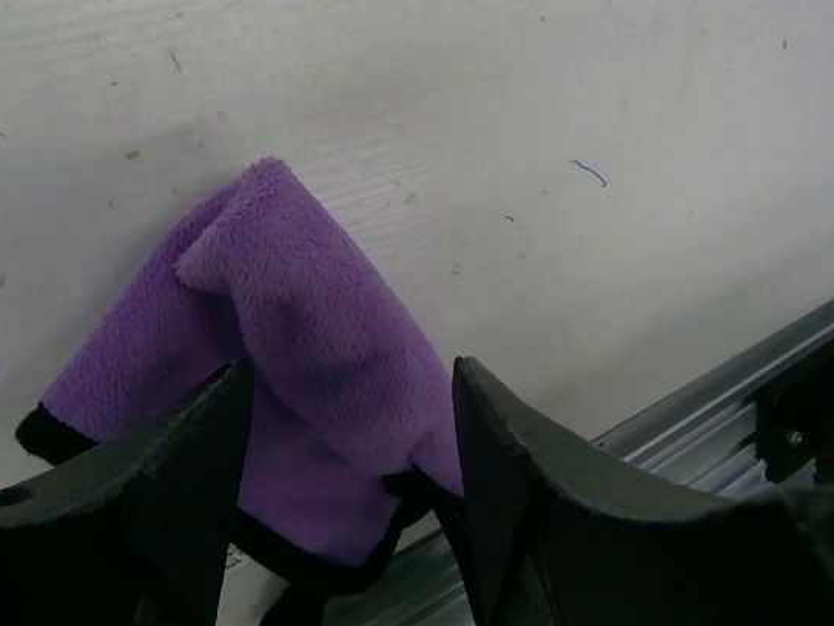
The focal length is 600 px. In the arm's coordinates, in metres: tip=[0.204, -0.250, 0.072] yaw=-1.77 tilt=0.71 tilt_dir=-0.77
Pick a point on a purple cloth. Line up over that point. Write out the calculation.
Purple cloth: pixel (256, 278)
Spot straight below the gripper: (329, 339)
Offset right in the image ≈ -0.018 m
Offset up in the image ≈ 0.019 m
Image right, in the arm's axes = (cos(yaw), sin(yaw)) = (cos(-1.77), sin(-1.77)) = (-0.198, -0.980)
Image up, in the arm's axes = (-sin(yaw), cos(yaw)) = (0.980, -0.198)
Move = offset right × image right + offset up × image up = -0.018 × (-0.198, -0.980) + 0.019 × (0.980, -0.198) = (0.022, 0.014) m
Goal = tip + move = (0.204, -0.250) + (0.022, 0.014) = (0.226, -0.236) m
Distance to move = √(0.022² + 0.014²) = 0.026 m
Lined up before moving (within 0.02 m)? 0.026 ≥ 0.02, so no
